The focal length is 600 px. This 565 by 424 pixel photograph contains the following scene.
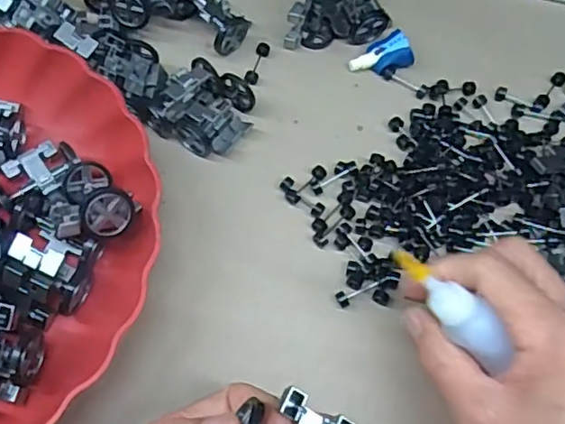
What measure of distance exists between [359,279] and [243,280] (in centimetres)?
6.5

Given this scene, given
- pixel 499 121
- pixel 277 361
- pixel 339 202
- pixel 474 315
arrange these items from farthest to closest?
pixel 499 121 > pixel 339 202 > pixel 277 361 > pixel 474 315

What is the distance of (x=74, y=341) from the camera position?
311 millimetres

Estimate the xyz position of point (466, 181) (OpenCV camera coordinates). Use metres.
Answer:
(0.109, -0.018, 0.362)

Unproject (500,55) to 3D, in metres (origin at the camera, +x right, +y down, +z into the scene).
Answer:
(0.151, -0.109, 0.424)

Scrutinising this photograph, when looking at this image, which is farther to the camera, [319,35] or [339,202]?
[319,35]

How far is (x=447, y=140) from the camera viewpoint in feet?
1.221

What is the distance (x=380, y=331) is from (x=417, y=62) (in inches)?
7.43

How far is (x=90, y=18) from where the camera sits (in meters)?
0.393

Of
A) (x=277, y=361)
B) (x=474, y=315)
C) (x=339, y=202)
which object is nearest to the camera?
(x=474, y=315)

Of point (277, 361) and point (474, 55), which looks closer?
point (277, 361)

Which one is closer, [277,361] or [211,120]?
[277,361]

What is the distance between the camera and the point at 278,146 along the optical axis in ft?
1.221

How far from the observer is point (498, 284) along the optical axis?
0.837 feet

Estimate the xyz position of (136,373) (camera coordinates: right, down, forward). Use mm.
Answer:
(-76, 85, 308)

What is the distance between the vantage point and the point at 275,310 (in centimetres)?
33.0

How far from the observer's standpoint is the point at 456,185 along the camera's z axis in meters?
0.357

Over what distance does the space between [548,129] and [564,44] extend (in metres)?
0.078

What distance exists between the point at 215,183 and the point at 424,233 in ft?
0.410

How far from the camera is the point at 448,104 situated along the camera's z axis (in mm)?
392

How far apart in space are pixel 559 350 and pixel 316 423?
9.9 centimetres

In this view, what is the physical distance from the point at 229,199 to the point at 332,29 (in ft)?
0.480

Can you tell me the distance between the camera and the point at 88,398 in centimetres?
30.1
